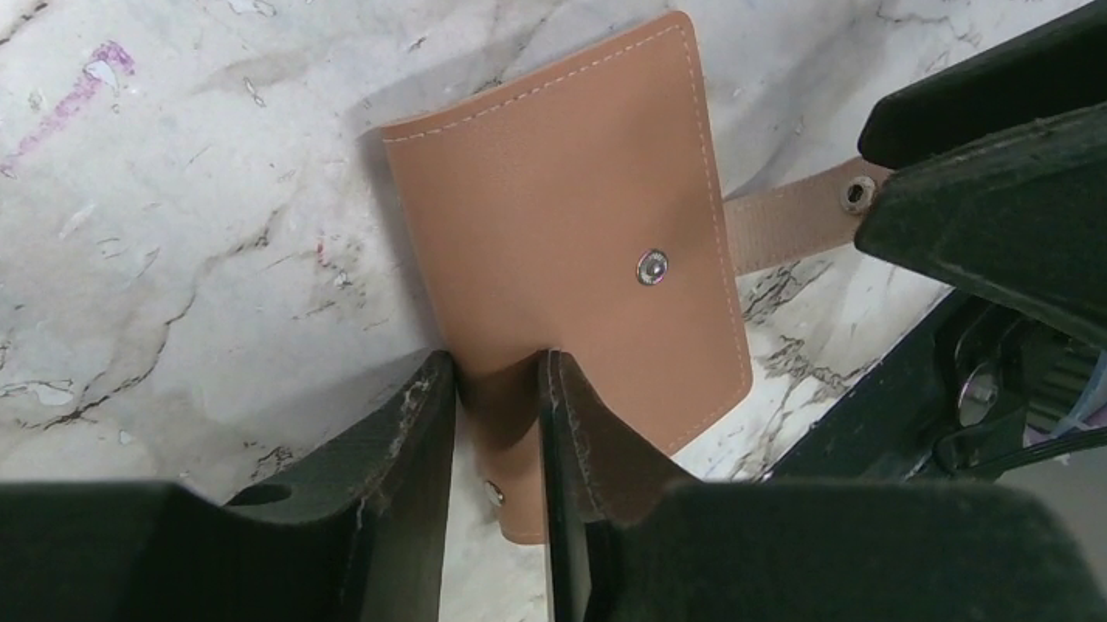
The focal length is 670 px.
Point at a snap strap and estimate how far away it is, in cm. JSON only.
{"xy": [785, 224], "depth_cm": 16.5}
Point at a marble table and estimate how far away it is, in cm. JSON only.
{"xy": [103, 134], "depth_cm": 10.9}
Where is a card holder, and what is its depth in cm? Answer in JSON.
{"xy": [568, 211], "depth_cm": 14.0}
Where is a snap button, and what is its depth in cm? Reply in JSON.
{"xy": [653, 267], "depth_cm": 15.5}
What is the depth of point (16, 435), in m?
0.113
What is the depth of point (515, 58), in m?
0.143
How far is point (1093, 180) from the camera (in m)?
0.097
